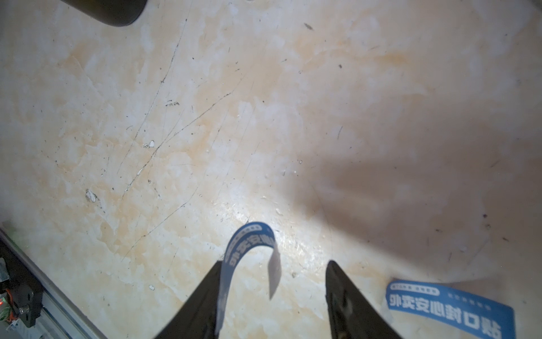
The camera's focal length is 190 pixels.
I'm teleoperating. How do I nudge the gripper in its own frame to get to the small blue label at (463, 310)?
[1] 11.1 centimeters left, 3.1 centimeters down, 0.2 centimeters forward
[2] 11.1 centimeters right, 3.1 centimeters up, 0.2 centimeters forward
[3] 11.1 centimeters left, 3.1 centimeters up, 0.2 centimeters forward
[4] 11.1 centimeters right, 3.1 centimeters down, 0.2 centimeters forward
[4] 11.1 centimeters right, 3.1 centimeters down, 0.2 centimeters forward
